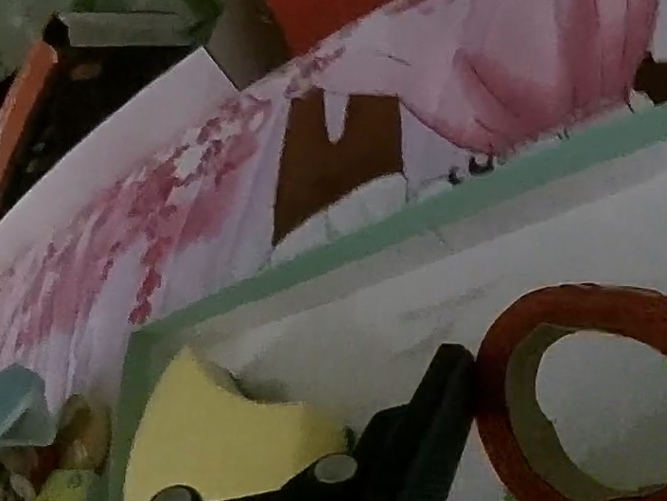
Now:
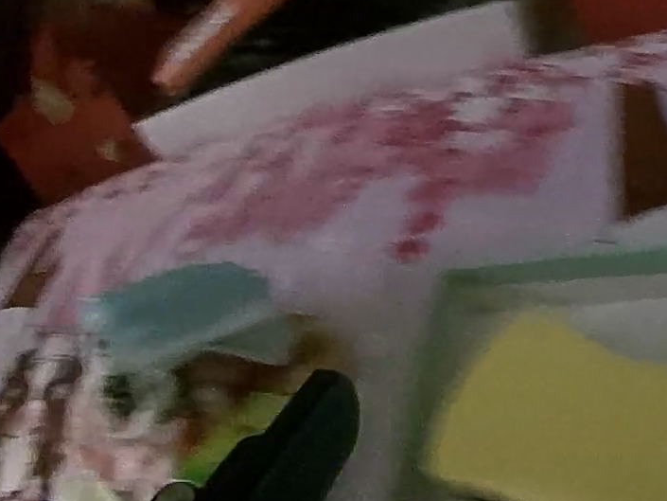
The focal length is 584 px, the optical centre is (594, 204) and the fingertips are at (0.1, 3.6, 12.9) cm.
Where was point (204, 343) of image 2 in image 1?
out of view
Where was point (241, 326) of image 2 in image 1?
[14, 421]
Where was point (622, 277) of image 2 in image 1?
[264, 299]
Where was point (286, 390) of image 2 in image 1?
[74, 464]
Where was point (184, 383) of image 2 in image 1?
[4, 477]
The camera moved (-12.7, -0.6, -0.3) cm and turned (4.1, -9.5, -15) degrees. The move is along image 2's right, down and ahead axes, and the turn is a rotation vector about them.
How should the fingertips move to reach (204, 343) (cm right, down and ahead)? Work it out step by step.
Same point in image 1: out of view, so can't triangulate
Estimated depth ≈ 19.4 cm
Right of the camera ≈ -15.9 cm
Down from the camera ≈ 5.6 cm
From the fingertips = (right, down, depth) − fingertips = (-15.9, 5.6, 19.4) − (0.1, 3.6, 12.9) = (-16.0, 2.0, 6.5) cm
Between the fingers? no
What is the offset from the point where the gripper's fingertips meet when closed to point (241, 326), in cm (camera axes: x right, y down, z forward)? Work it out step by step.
Same point in image 1: (14, 421)
Lens distortion: too large to triangulate
Estimated depth ≈ 20.4 cm
Right of the camera ≈ -14.5 cm
Down from the camera ≈ 5.0 cm
From the fingertips = (right, down, depth) − fingertips = (-14.5, 5.0, 20.4) − (0.1, 3.6, 12.9) = (-14.6, 1.4, 7.5) cm
Between the fingers? no
